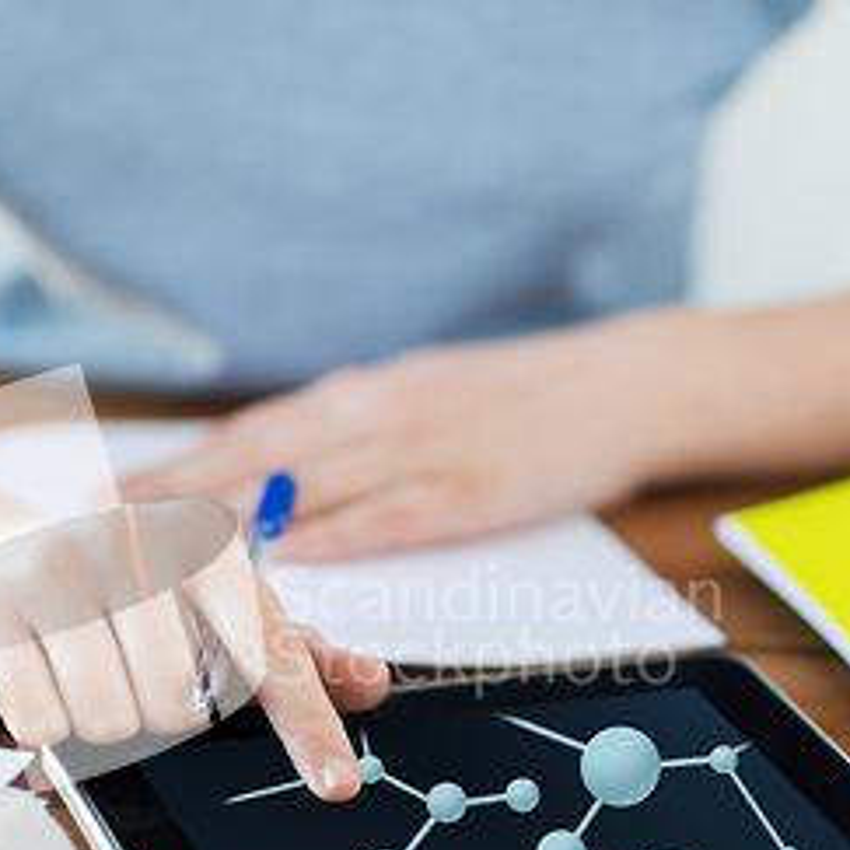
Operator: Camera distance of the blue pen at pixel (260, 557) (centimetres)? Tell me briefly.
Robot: 54.7 cm, roughly.
